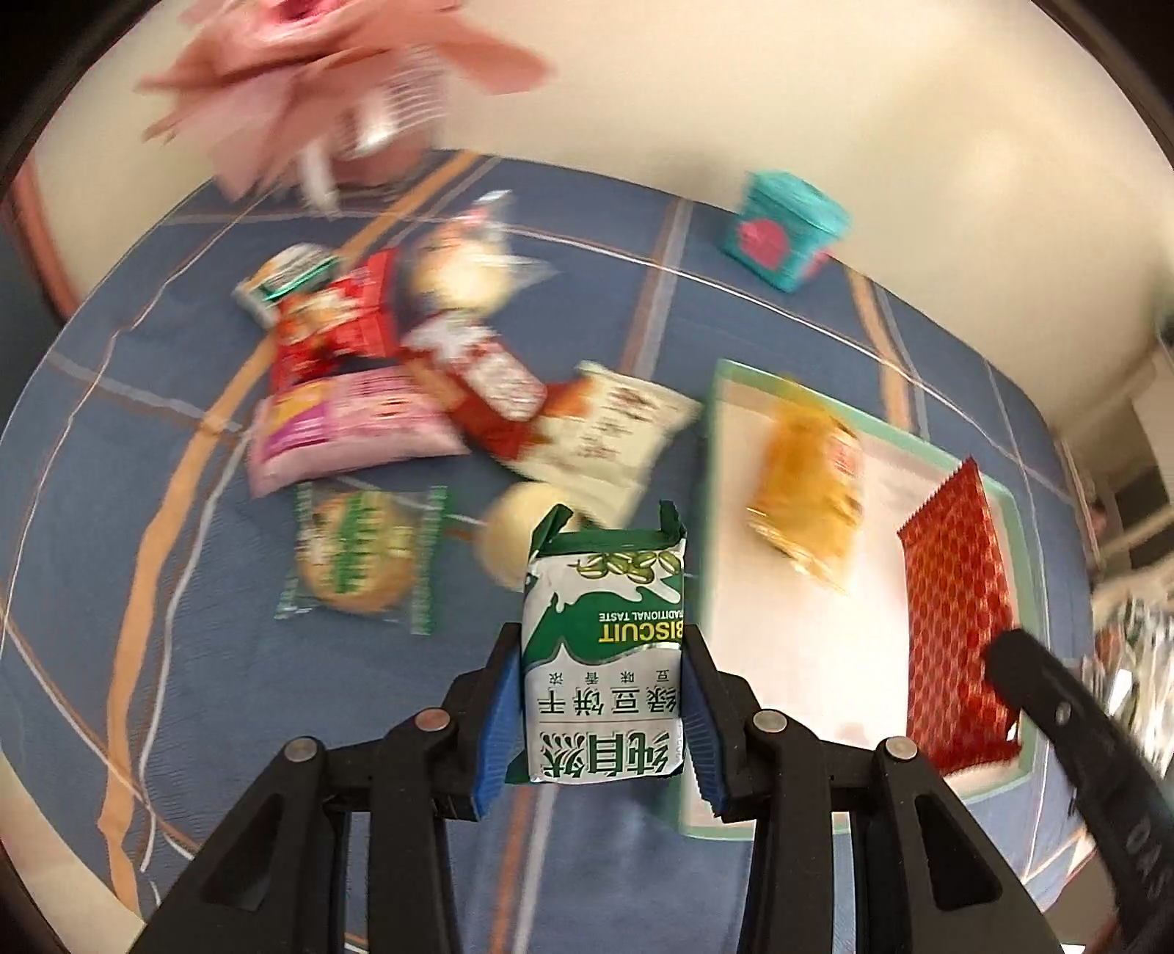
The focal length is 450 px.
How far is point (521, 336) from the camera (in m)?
0.250
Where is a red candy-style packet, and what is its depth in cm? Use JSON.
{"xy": [344, 319], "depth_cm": 19.7}
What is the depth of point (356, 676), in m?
0.164
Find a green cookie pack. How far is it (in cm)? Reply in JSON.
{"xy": [605, 594], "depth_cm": 10.7}
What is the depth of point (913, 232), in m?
0.321
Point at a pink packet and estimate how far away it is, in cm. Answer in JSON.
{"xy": [365, 419], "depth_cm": 17.7}
